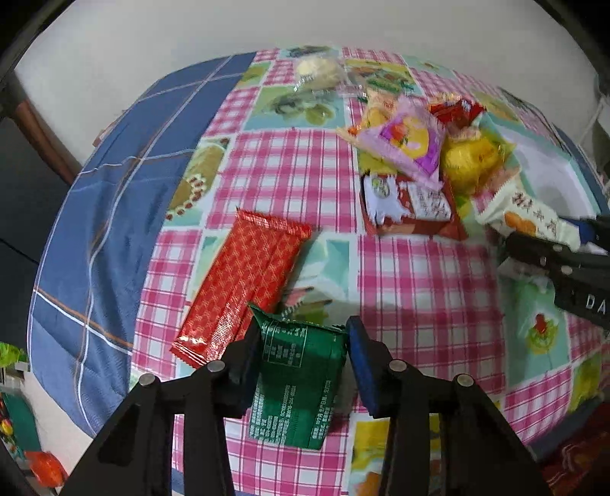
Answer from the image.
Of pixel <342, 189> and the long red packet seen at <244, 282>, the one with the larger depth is pixel <342, 189>.
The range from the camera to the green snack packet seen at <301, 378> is 0.095 metres.
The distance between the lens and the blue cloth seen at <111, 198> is 0.205 metres.
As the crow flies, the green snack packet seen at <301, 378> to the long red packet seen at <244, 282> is 0.074 metres.
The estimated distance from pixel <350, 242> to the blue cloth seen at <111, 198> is 0.277 metres.
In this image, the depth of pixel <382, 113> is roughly 0.173 metres.
